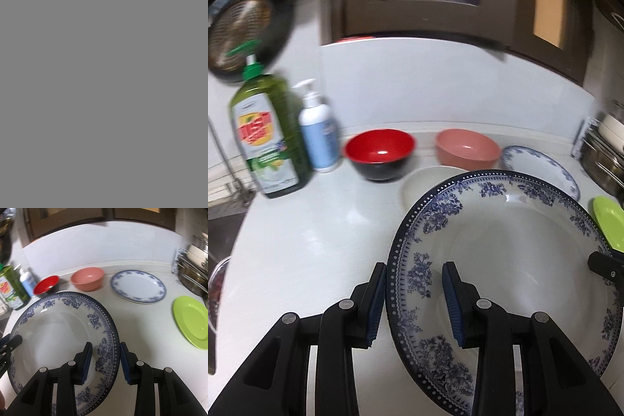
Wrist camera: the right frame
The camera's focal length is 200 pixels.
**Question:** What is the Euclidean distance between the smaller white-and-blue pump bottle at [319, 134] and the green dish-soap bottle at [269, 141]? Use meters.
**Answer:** 0.091 meters

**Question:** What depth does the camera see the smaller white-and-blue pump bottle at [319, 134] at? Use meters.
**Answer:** 0.295 meters

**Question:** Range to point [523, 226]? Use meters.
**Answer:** 0.150 meters

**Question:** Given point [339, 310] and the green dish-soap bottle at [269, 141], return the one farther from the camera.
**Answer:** the green dish-soap bottle at [269, 141]

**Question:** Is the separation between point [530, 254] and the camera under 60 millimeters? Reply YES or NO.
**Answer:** NO

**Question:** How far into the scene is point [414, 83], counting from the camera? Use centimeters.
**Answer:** 32.9 centimeters

